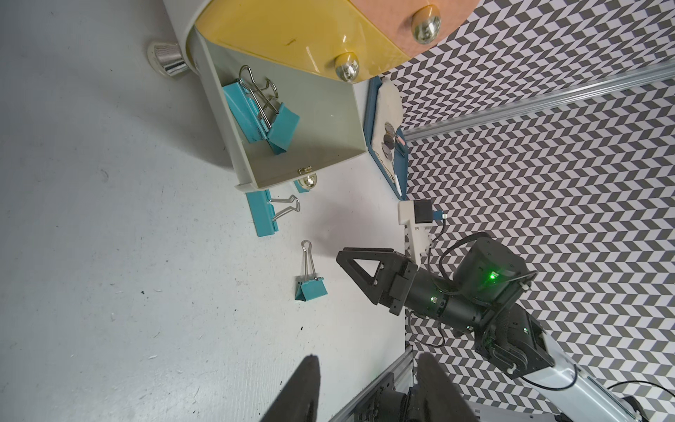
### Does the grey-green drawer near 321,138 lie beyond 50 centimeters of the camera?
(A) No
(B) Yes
A

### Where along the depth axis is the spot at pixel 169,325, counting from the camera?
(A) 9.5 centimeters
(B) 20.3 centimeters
B

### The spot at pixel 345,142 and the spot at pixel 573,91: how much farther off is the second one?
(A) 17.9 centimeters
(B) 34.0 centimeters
B

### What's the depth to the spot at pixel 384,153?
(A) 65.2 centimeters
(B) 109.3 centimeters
A

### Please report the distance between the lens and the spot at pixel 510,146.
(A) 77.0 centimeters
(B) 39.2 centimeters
A

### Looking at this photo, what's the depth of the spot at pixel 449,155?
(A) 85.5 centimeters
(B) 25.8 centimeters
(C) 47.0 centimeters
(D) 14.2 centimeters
A

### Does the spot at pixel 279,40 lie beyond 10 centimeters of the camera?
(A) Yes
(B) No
A

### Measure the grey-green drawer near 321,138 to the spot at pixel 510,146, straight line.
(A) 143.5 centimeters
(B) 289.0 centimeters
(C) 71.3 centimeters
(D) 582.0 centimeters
C

